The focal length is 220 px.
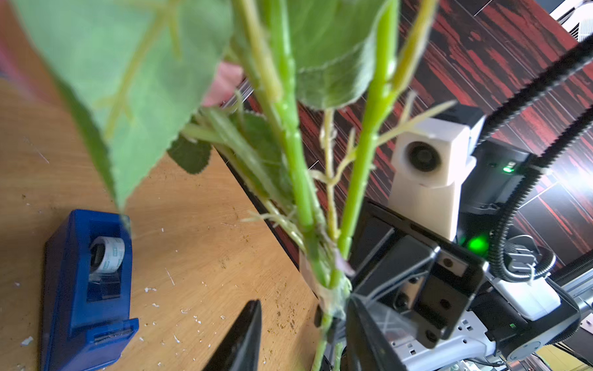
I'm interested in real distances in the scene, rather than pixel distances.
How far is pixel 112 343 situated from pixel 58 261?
101 millimetres

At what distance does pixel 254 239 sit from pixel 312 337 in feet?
0.909

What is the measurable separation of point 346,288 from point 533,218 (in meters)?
0.734

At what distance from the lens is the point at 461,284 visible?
5.91 inches

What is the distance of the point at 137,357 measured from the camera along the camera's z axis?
0.896 feet

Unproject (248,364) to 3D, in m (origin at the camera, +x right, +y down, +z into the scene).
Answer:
(-0.016, 0.055, 0.073)

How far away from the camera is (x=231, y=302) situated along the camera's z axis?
0.437m

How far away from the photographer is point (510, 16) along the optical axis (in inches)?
21.34

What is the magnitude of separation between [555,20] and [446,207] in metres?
0.741

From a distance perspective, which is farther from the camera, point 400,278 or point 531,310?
point 531,310

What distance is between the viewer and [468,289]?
0.486 feet

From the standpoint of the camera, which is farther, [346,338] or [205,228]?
[205,228]

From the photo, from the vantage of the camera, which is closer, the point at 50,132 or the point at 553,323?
the point at 553,323

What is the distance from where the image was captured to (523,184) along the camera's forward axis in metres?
0.179

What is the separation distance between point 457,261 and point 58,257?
37.3 cm

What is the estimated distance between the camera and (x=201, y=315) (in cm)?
37.2

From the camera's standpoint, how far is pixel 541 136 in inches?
21.08

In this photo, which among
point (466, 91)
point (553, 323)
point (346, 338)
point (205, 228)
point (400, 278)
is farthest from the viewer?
point (466, 91)

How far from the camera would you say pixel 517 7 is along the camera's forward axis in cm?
53.7

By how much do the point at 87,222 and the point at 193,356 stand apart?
223 millimetres

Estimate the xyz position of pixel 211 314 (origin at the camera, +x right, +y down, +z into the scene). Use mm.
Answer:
(-148, 209, 388)

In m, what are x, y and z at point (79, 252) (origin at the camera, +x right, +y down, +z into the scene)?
(-0.223, 0.065, 0.230)

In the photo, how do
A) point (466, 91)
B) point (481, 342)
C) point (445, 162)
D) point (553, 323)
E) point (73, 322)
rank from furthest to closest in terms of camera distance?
point (466, 91) → point (481, 342) → point (553, 323) → point (73, 322) → point (445, 162)
